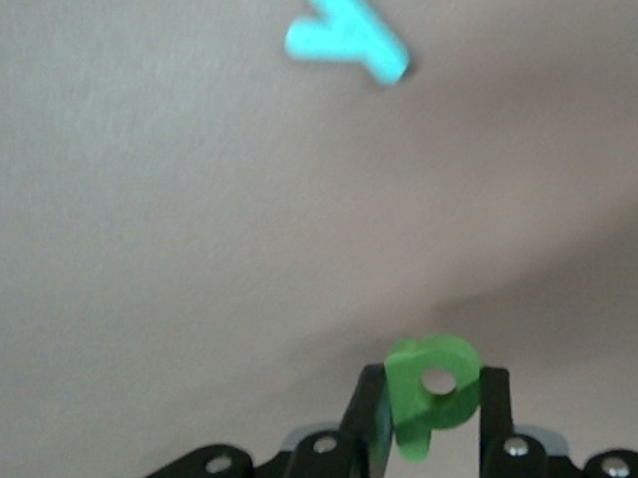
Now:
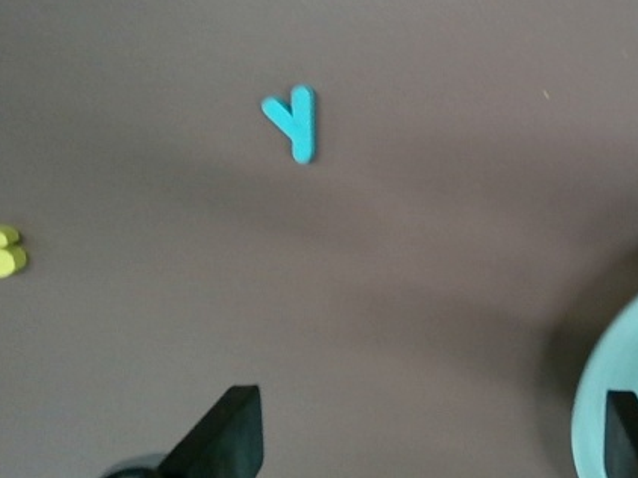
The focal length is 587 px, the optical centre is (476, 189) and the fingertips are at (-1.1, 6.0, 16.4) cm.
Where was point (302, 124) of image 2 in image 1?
[356, 20]
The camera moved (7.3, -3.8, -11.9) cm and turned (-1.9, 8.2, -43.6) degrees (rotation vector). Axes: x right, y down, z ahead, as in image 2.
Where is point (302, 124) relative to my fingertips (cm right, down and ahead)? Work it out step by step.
In image 1: (356, 20)
Lens distortion: small
Without the rotation = (356, 20) rotated by (1.9, -8.2, 43.6) degrees = (437, -72)
Parallax in y = -72 - 124 = -196 px
Pixels from centre = -72 - 189 = -261 px
Depth = (focal length * move down - pixels from centre * move ahead) / parallax = (587 * (-3.8) - (-261) * (-11.9)) / (-196) = (-2230.6 - 3105.9) / (-196) = -5336.5 / (-196) = 27.2 cm
Right of the camera = (x - centre x) * depth / focal length = (302 - 476) * 27.2 / 587 = -8.1 cm
Down from the camera = (y - centre y) * depth / focal length = (124 - 189) * 27.2 / 587 = -3.0 cm
From the fingertips = (right, down, depth) - fingertips = (-8.1, -3.0, 27.2) - (-1.1, 6.0, 16.4) = (-7.0, -9.0, 10.8) cm
If I closed now, would that point be between the fingertips? no
